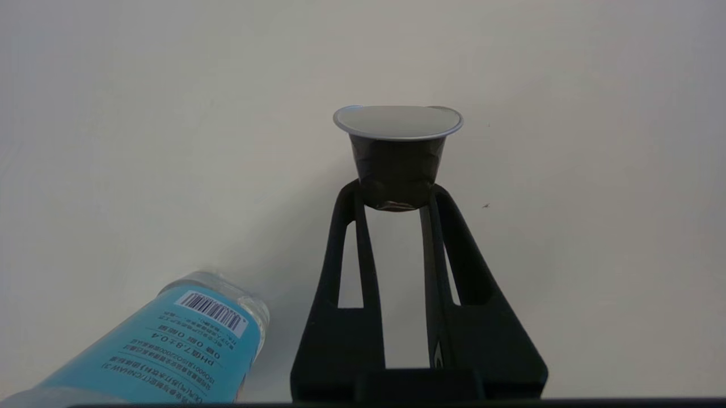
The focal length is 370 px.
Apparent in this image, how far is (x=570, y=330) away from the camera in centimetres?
21.9

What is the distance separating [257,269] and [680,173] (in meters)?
0.251

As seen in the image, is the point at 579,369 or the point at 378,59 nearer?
the point at 378,59

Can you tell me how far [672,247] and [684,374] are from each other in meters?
0.083

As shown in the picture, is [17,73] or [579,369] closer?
[17,73]

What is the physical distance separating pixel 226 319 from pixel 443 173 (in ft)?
0.434

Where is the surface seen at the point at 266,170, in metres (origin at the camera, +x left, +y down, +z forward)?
(0.055, -0.021, 0.196)

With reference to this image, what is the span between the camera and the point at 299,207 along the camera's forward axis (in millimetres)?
200

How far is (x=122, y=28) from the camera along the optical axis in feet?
0.605

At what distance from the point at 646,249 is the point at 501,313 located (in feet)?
0.644

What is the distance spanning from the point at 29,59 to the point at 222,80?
0.316 ft

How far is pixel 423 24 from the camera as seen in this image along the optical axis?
194mm

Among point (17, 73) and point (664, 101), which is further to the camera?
point (664, 101)

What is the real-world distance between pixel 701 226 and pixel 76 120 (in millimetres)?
357

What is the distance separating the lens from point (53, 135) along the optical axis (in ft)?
0.617

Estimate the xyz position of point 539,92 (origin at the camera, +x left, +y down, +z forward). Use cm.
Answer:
(-9.5, -6.5, 20.2)

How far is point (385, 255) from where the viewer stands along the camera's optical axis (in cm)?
20.6

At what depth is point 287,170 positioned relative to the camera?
197 millimetres

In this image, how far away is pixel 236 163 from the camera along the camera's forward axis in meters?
0.195

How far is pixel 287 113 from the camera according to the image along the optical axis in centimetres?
19.4

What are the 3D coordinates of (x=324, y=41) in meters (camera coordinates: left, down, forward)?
(0.023, -0.088, 0.192)
